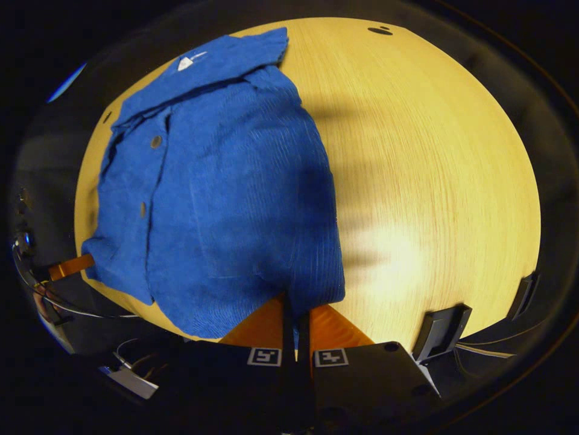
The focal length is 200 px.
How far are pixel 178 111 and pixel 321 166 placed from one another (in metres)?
0.25

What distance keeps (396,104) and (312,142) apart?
114mm

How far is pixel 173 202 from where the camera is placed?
20.2cm

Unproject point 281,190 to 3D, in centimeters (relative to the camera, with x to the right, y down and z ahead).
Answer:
(-0.7, -2.8, 17.0)

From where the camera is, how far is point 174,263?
0.645ft

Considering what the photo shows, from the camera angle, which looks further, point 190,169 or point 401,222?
point 190,169

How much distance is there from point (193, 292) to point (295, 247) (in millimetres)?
136

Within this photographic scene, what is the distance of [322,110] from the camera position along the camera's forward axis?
17.2cm

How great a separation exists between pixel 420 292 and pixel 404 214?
85 millimetres

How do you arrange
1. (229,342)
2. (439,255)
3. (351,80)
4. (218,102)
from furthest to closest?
(218,102) > (351,80) > (439,255) > (229,342)

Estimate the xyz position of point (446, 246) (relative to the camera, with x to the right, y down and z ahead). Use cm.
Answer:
(14.6, 2.9, 13.4)

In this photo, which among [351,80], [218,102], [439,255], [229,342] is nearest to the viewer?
[229,342]

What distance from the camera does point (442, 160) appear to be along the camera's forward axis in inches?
5.47

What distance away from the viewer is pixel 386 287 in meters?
0.15

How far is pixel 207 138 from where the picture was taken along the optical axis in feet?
0.65

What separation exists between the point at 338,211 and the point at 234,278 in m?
0.12

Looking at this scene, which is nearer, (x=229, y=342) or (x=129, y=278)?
(x=229, y=342)

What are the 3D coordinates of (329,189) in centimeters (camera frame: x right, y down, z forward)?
(3.3, -2.6, 15.7)

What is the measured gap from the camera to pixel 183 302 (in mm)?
188

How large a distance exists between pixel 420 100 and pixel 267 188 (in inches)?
8.36

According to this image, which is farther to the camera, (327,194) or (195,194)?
(195,194)

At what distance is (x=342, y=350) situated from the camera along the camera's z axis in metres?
0.06

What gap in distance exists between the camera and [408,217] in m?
0.15
